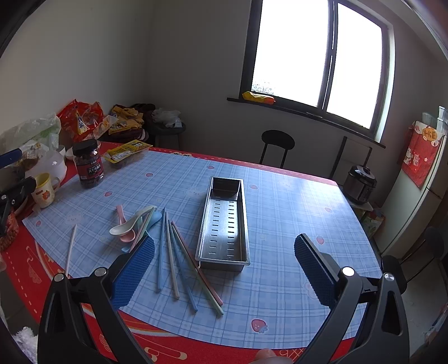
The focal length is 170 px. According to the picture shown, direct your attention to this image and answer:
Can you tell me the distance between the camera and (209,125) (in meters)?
1.351

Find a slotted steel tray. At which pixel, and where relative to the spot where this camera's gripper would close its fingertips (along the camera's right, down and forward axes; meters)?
(224,224), offset (0.003, 0.056, 0.281)

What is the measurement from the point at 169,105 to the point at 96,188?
110.5 cm

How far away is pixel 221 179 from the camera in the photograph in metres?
0.511

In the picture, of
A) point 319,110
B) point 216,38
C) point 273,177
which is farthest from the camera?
point 319,110

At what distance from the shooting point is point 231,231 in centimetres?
39.4

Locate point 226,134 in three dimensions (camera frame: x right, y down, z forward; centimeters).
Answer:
(3.1, -42.0, 136.8)

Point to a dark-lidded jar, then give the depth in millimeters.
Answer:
(89, 164), 418 millimeters

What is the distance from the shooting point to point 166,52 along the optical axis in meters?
1.070

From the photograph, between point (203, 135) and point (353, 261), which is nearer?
point (353, 261)

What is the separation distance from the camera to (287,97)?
49.32 inches

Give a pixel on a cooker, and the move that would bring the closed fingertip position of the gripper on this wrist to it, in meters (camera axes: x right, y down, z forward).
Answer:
(360, 184), offset (1.041, -0.055, 0.875)

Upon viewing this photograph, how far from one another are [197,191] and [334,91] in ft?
4.914

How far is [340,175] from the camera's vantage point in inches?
53.98

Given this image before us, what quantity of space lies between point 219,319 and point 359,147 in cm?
169.8

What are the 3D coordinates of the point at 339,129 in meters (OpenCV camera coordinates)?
(0.994, -0.488, 1.166)

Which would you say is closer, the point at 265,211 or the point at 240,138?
the point at 265,211

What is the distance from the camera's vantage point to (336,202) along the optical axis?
1.751 ft

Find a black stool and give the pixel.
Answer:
(278,138)

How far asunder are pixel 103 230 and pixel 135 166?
32.6cm

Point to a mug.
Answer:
(45, 190)

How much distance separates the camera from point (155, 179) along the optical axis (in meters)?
0.536
